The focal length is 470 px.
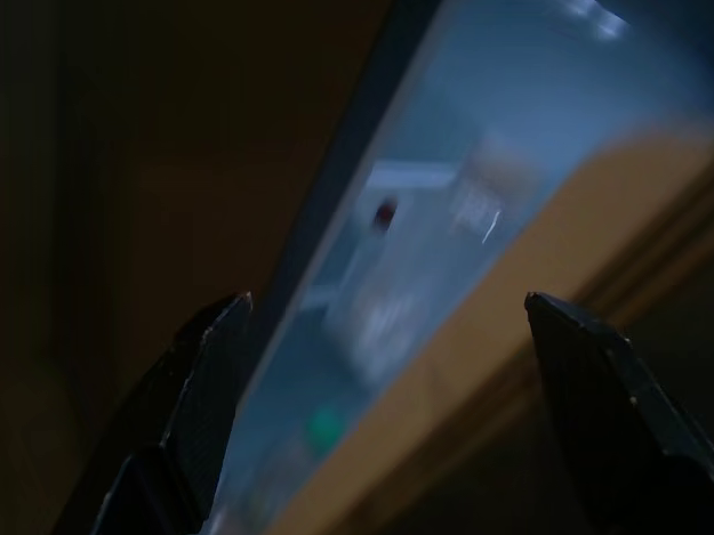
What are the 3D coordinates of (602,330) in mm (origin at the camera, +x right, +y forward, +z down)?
(46, 86, 12)

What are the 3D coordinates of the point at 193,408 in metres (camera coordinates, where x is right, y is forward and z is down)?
(-0.027, 0.078, 0.024)

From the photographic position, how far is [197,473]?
0.252 ft

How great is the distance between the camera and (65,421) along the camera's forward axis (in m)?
0.861

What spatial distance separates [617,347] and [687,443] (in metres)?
0.019

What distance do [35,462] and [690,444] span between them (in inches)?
42.38

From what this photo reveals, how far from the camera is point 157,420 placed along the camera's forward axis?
0.233 feet

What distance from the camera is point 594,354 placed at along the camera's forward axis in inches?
3.25

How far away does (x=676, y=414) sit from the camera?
0.071 meters

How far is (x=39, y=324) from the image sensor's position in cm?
83.5

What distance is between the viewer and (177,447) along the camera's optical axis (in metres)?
0.071

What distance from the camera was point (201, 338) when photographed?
0.087 meters

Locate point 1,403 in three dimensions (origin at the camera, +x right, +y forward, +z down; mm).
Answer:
(-638, 842, 244)

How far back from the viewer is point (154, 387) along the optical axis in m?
0.077
